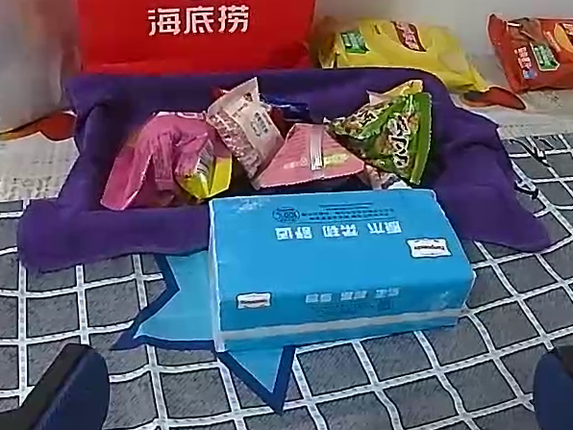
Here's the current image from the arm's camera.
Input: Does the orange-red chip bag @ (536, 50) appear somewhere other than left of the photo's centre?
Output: yes
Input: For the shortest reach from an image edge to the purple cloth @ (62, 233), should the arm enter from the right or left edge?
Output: left
